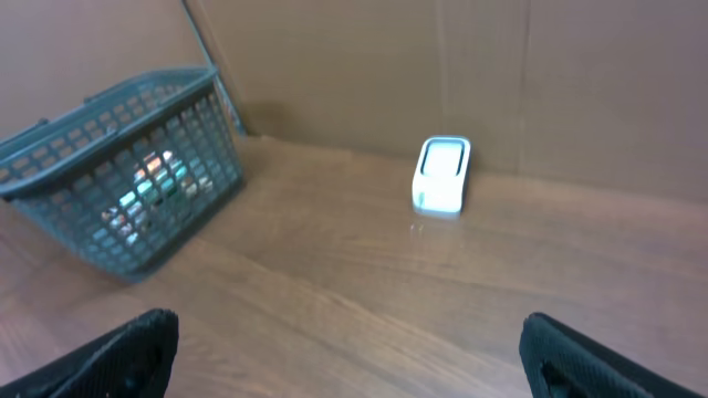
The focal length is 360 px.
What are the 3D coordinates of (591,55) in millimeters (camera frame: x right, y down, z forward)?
(348, -205, 514)

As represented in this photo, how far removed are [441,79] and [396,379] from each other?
0.51m

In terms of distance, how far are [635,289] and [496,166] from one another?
12.56 inches

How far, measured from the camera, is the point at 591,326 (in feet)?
1.48

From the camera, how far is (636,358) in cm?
41.1

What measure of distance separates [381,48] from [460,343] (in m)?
0.54

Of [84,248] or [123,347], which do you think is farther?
[84,248]

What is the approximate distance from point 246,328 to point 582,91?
2.111ft

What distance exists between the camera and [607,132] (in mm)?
564

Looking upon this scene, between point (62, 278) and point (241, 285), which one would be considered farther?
point (62, 278)

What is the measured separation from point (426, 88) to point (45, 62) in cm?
80.2

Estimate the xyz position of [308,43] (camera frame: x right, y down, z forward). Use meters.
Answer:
(-0.094, -0.340, 0.791)

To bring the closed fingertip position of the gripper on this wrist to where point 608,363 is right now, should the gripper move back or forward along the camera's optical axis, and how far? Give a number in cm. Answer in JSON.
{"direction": "back", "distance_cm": 2.9}

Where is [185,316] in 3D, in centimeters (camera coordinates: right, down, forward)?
(-28.5, 20.6, 61.5)

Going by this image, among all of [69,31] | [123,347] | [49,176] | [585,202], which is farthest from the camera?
[69,31]

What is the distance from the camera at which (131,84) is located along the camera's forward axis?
2.740 feet

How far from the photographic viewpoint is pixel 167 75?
2.707 feet

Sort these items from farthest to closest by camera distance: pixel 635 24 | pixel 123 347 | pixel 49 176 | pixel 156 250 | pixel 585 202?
pixel 156 250 → pixel 585 202 → pixel 49 176 → pixel 635 24 → pixel 123 347

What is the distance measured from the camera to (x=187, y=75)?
78.6 cm

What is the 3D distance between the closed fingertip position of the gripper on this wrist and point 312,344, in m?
0.47

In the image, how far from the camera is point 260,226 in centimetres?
76.0

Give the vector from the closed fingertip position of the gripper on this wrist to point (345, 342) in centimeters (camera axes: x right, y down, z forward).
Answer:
(-0.7, 17.2, 41.6)

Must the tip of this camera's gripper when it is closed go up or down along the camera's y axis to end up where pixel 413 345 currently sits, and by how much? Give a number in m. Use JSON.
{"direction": "down", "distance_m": 0.166}

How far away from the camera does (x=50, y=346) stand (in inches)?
24.94

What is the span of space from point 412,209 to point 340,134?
1.065 feet

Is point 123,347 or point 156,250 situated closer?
point 123,347

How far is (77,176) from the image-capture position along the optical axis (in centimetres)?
54.7
